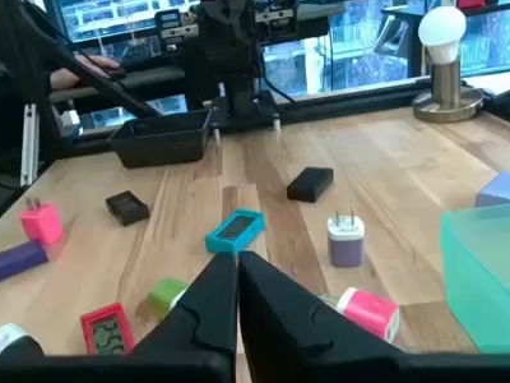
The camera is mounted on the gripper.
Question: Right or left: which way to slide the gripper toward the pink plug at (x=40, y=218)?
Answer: left

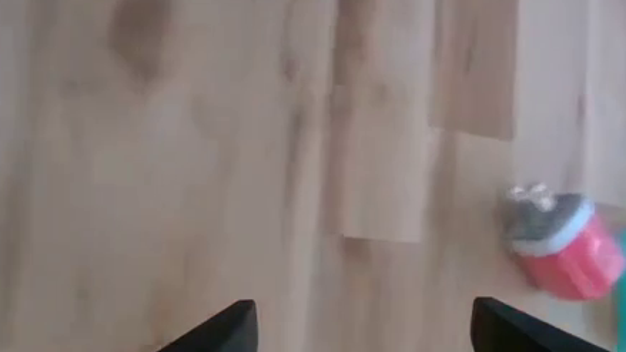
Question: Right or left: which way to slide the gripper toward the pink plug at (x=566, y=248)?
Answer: right

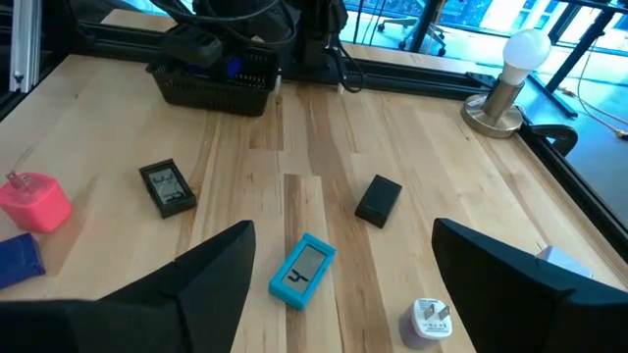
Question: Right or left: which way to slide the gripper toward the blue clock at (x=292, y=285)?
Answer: left

